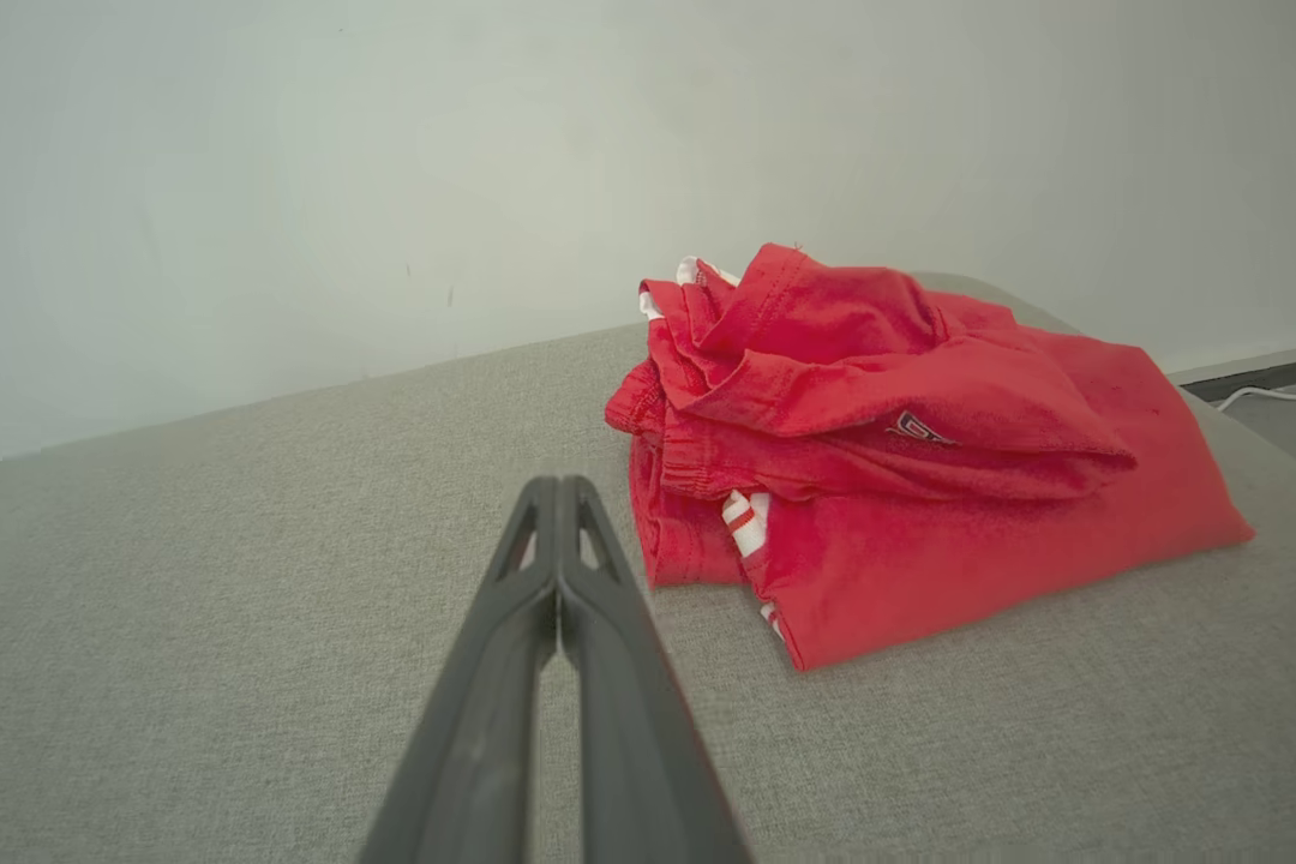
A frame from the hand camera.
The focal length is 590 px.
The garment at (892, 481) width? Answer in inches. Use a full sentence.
The estimated width of the garment at (892, 481) is 5.4 in.

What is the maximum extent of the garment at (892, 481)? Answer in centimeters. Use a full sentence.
The real-world length of the garment at (892, 481) comes to approximately 22.8 cm.

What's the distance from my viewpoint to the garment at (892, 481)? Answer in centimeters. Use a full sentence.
The garment at (892, 481) has a depth from the camera of 21.0 cm.

